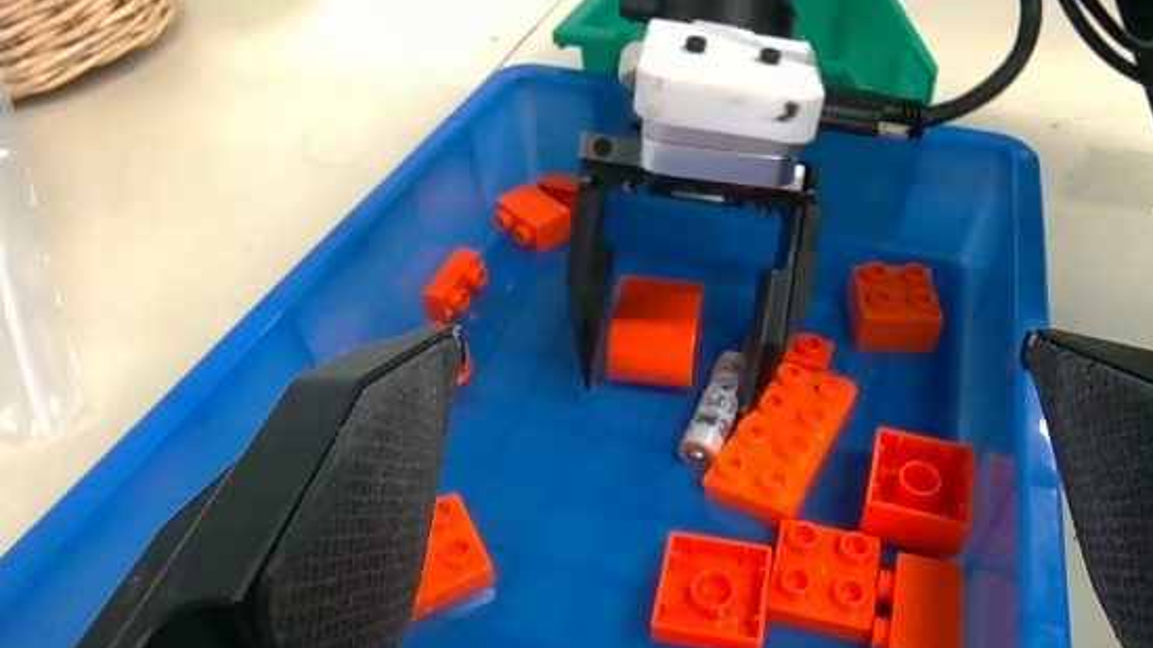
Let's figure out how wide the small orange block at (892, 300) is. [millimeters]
around 32 mm

